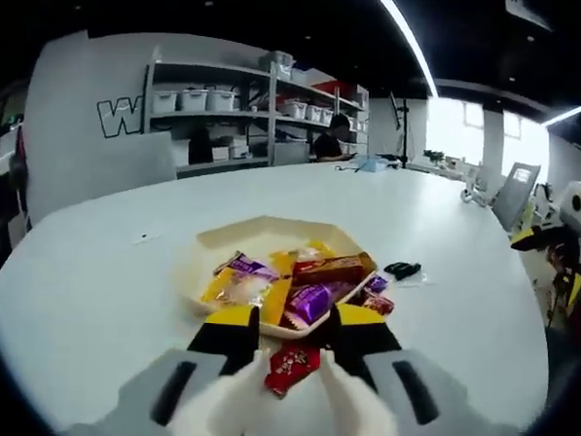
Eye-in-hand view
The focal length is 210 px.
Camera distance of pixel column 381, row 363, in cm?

Around 4.8 centimetres

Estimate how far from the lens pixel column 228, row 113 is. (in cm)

Around 187.4 centimetres

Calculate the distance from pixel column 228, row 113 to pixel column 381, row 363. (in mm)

Around 2255 millimetres

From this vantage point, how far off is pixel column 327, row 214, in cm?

Around 42.8 centimetres

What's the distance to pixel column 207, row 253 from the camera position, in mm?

Around 245 millimetres

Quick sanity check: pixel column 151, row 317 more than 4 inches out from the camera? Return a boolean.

True

